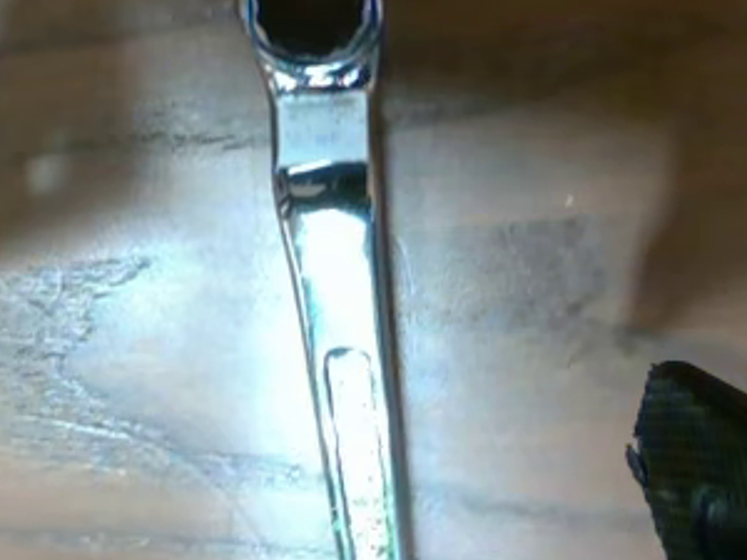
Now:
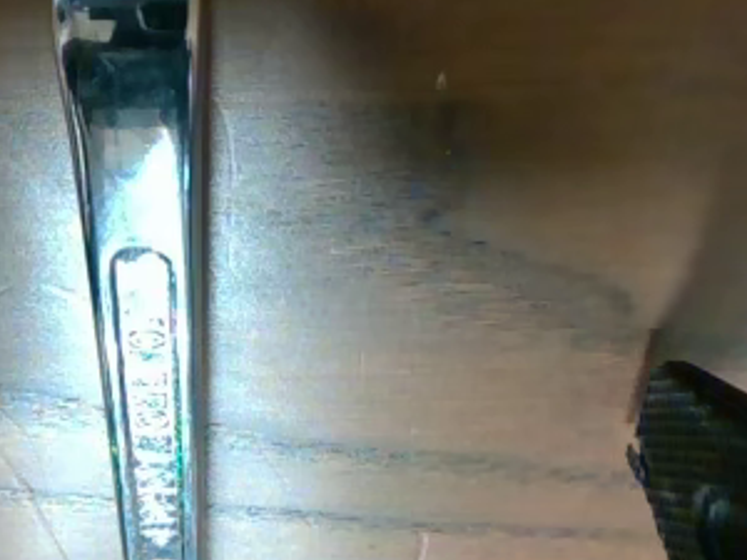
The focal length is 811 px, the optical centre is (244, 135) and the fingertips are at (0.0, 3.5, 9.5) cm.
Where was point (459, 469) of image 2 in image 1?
[633, 527]
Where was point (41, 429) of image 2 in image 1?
[273, 493]
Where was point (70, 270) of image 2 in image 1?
[293, 365]
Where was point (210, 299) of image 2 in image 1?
[401, 385]
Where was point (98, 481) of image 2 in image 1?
[321, 537]
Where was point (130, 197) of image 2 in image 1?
[335, 310]
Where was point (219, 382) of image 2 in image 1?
[414, 453]
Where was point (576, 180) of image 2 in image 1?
[696, 274]
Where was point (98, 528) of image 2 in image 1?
out of view
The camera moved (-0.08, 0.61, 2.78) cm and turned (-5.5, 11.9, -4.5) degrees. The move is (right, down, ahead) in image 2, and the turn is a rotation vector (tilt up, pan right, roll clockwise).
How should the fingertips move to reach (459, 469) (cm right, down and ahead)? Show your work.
In image 1: (633, 527)
Lens distortion: small
Without the rotation = (633, 527) rotated by (5.5, -11.9, 4.5) degrees = (406, 432)
Parallax in x = 406 − 459 = -53 px
Pixels from centre = 406 − 244 = 162 px
Depth = (focal length × move right − pixels from centre × move ahead) ÷ parallax = (811 × (-0.08) − 162 × 2.78) ÷ (-53) = (-64.88 − 450.36) ÷ (-53) = -515.24 ÷ (-53) = 9.7 cm
Right of the camera = (x − centre x) × depth ÷ focal length = (459 − 244) × 9.7 ÷ 811 = 2.6 cm
Down from the camera = (y − centre y) × depth ÷ focal length = (469 − 135) × 9.7 ÷ 811 = 4.0 cm
Offset = (right, down, depth) − fingertips = (2.6, 4.0, 9.7) − (0.0, 3.5, 9.5) = (2.6, 0.5, 0.2) cm
Would the fingertips close on that exact spot? maybe
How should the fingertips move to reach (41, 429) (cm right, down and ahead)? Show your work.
In image 1: (273, 493)
Lens distortion: small
Without the rotation = (273, 493) rotated by (5.5, -11.9, 4.5) degrees = (80, 403)
Parallax in x = 80 − 41 = 39 px
Pixels from centre = 80 − 244 = -164 px
Depth = (focal length × move right − pixels from centre × move ahead) ÷ parallax = (811 × (-0.08) − (-164) × 2.78) ÷ 39 = (-64.88 − (-455.92)) ÷ 39 = 391.04 ÷ 39 = 10.0 cm
Right of the camera = (x − centre x) × depth ÷ focal length = (41 − 244) × 10.0 ÷ 811 = -2.5 cm
Down from the camera = (y − centre y) × depth ÷ focal length = (429 − 135) × 10.0 ÷ 811 = 3.6 cm
Offset = (right, down, depth) − fingertips = (-2.5, 3.6, 10.0) − (0.0, 3.5, 9.5) = (-2.5, 0.1, 0.5) cm
Would the fingertips close on that exact spot? maybe
